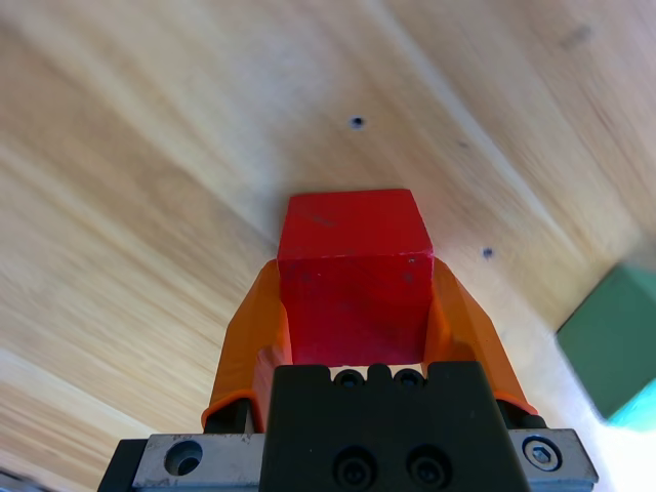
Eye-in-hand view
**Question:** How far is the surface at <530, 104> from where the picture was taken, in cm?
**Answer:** 11.8 cm

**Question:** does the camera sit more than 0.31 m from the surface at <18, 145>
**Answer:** Nope

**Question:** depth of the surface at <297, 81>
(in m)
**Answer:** 0.119 m

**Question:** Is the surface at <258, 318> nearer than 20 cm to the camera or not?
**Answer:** Yep

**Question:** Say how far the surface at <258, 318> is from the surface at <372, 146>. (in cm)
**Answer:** 6.4 cm

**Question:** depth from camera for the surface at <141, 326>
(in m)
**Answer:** 0.177 m

